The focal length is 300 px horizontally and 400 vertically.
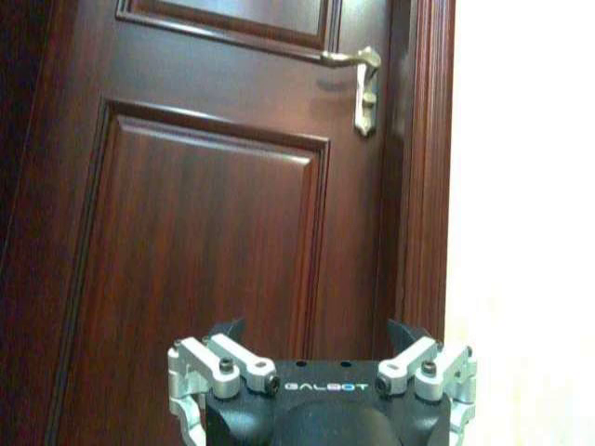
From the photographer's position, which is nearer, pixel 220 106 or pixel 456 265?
pixel 456 265

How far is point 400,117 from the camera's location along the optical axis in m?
0.57

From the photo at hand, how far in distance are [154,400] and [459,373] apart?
0.55 m

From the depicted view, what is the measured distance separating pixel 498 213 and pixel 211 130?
0.55 meters

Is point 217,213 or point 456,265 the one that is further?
point 217,213

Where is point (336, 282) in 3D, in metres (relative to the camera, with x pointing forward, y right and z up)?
(0.589, 0.064, -0.082)

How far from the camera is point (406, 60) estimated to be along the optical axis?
57.6cm

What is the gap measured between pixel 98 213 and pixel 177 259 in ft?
0.52

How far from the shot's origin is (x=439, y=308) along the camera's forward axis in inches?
18.80

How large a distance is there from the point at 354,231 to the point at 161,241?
371mm

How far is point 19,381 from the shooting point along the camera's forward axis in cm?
51.0

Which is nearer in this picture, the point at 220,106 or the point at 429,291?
the point at 429,291

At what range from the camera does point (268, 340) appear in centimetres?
56.7

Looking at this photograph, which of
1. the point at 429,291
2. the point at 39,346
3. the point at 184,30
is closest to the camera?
the point at 429,291

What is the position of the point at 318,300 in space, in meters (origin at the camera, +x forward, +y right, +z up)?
(0.583, 0.030, -0.108)

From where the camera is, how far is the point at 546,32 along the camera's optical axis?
58.6 centimetres

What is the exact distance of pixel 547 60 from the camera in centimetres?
57.9

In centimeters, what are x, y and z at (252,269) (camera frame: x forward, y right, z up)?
(57.6, -9.7, -6.3)

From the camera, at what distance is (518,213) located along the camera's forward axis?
536 millimetres

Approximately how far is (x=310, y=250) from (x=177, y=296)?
258 millimetres

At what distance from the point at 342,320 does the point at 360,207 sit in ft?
0.56

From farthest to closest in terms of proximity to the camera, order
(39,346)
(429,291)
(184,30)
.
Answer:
(184,30) > (39,346) > (429,291)

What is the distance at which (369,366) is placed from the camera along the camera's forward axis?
0.444 feet
